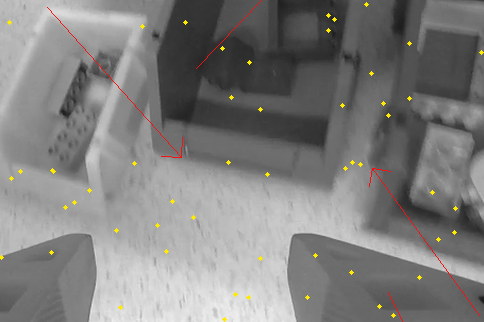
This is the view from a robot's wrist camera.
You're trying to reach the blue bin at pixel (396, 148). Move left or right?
right
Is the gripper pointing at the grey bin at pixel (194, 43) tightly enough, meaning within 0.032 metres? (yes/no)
no
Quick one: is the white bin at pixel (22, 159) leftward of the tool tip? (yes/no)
yes
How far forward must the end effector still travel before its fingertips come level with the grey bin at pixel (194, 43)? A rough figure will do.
0.30 metres
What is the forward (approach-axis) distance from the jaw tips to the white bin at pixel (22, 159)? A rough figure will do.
0.28 metres
